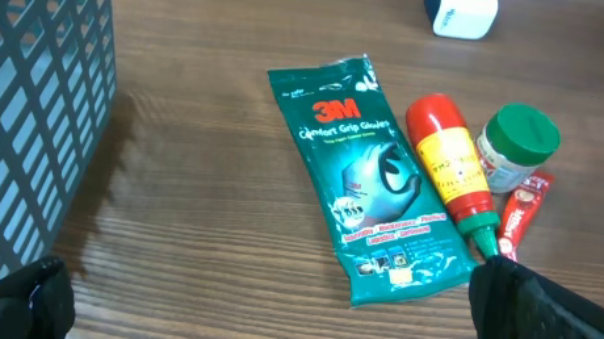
1. Not the length, the width: how wide is the green lid seen at <523, 133>? Measure in centimetres. Answer in a sentence.
I'd say 6.3 cm.
2. Estimate depth: the green lid seen at <523, 133>. Measure in centimetres. Answer in a sentence.
It's about 42.6 cm away.
3. the depth at the small red packet seen at <529, 193>? Measure in centimetres. Tell me briefly.
Roughly 46.9 cm.
4. Let me know the depth of the teal pack seen at <398, 243>. Measure in centimetres. Answer in a sentence.
The depth is 39.8 cm.
